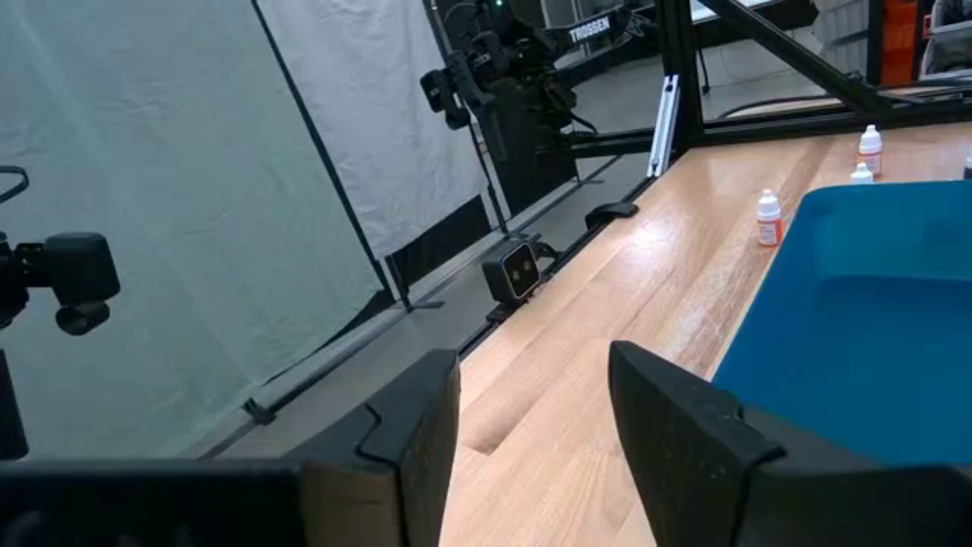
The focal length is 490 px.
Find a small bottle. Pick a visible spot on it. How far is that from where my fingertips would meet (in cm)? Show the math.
Where the fingertips would meet: at (534, 359), depth ≈ 10.9 cm
Small bottle: at (767, 211), depth ≈ 42.4 cm
Forward = object depth − fingertip depth = 42.4 − 10.9 = 31.5 cm
Right of the fingertips ≈ 23.3 cm
Down from the fingertips ≈ -7.3 cm
Straight-line distance = √(forward² + right² + down²) = √(31.5² + 23.3² + (-7.3)²) = 39.9 cm
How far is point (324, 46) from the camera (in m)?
1.663
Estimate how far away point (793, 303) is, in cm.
31.2
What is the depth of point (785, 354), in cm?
29.7
